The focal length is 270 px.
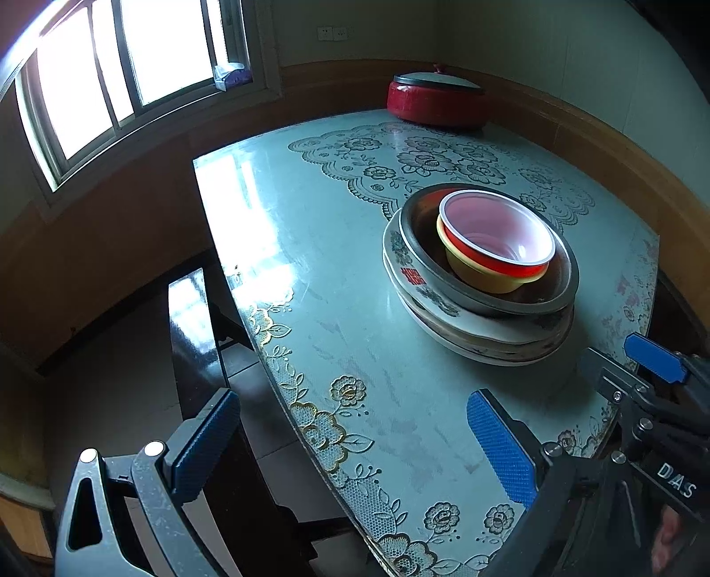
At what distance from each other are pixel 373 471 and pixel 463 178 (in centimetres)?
49.1

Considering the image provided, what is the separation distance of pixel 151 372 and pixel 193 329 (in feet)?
2.380

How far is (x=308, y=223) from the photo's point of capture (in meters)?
0.365

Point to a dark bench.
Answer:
[195, 337]

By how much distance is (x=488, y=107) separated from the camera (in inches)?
23.08

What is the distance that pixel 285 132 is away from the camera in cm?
64.9

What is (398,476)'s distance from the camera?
0.592ft

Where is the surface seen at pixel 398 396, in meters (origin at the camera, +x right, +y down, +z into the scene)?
(0.038, 0.074, 0.220)

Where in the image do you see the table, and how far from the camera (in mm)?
(311, 266), 315 mm

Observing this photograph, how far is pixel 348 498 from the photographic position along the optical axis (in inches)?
6.78

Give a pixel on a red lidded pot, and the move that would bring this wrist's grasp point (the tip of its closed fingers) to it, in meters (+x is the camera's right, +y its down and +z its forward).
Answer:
(437,102), offset (0.230, -0.597, 0.436)

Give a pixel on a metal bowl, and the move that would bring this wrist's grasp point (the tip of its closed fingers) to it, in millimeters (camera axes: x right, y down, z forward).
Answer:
[555, 293], offset (175, -48, 59)

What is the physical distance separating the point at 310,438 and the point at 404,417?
78 millimetres

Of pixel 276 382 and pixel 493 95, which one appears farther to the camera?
pixel 493 95

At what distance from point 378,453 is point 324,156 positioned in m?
0.541

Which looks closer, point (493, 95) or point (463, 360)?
point (463, 360)

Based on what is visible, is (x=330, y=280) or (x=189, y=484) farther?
(x=330, y=280)

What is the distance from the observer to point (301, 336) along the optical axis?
0.854ft

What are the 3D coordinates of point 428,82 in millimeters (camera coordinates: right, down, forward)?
(203, -613, 534)

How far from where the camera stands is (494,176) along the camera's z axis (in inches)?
17.92

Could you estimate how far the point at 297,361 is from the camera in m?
0.245

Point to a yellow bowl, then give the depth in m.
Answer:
[484,277], 0.207 m
